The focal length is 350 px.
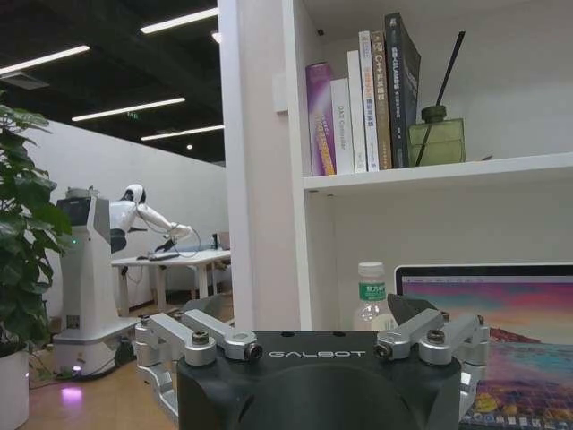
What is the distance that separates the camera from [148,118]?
21.592ft

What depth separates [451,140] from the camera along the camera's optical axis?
593 mm

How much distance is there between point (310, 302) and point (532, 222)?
0.460 metres

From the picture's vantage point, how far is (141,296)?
412.7cm

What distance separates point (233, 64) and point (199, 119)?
6.022 metres

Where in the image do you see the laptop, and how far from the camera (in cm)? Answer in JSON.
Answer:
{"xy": [502, 331], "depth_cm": 39.0}

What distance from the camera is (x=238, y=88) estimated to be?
0.853m

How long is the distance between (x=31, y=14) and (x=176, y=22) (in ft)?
6.508

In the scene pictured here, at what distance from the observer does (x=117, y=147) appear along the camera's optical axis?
4138 millimetres

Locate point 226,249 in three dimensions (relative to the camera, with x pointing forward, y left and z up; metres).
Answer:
(4.326, 0.741, -0.374)

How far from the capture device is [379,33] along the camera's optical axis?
0.570 metres

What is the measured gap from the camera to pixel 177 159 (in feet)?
16.494

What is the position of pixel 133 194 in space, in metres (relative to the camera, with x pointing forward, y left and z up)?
(2.996, 1.309, 0.206)

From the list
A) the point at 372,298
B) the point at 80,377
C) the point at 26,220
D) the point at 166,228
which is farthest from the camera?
the point at 166,228

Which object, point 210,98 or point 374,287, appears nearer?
point 374,287

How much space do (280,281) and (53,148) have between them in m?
3.555

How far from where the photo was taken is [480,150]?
27.27 inches

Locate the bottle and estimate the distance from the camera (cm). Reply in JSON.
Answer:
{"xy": [369, 296], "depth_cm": 54.5}

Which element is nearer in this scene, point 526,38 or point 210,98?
point 526,38
